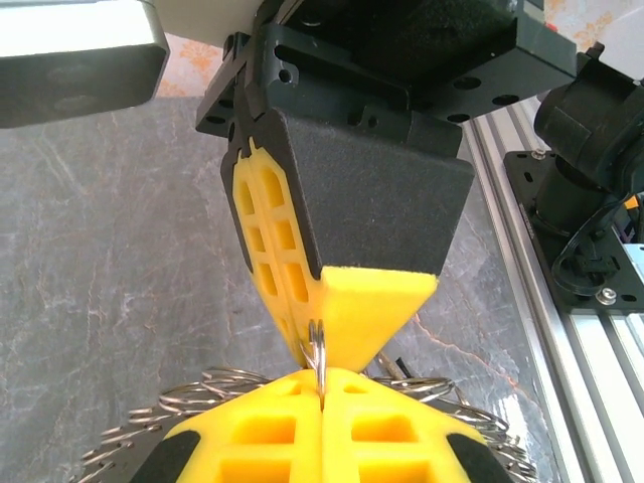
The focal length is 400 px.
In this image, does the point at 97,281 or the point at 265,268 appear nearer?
the point at 265,268

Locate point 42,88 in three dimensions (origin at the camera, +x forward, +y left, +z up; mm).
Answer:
(82, 58, 32)

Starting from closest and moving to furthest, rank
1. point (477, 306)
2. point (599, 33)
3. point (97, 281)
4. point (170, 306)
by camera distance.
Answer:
1. point (477, 306)
2. point (170, 306)
3. point (97, 281)
4. point (599, 33)

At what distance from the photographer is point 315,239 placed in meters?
0.085

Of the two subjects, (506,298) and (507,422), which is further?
(506,298)

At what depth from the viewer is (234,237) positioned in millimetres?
391

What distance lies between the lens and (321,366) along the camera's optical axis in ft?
0.281

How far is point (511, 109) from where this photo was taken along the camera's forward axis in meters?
0.502

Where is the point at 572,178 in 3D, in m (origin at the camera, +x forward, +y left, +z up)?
(0.318, -0.207, 0.052)

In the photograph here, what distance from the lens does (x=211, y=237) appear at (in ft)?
1.292

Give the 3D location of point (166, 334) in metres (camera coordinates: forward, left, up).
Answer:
(0.327, 0.125, -0.077)

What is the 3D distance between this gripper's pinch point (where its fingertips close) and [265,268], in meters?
0.041

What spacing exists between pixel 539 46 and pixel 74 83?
10.1 centimetres

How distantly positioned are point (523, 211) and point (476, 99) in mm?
317

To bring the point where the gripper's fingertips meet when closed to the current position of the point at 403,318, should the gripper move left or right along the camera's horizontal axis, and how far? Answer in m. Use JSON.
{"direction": "right", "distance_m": 0.021}

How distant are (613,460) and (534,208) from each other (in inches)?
8.30

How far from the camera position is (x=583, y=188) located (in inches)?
12.32

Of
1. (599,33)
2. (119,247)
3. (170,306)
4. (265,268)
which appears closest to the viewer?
(265,268)

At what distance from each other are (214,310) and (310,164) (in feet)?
0.917

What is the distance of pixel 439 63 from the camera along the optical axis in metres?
0.096

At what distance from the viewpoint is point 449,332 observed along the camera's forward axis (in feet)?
1.021

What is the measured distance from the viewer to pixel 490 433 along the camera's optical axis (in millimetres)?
112

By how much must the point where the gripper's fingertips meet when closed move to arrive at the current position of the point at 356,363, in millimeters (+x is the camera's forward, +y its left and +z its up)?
(16, -10, 1)

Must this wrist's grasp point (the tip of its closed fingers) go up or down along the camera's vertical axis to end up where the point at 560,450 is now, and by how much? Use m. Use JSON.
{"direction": "down", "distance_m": 0.100}

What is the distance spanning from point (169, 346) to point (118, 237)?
147 mm

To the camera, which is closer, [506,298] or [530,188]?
[506,298]

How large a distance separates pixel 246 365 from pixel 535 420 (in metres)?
0.209
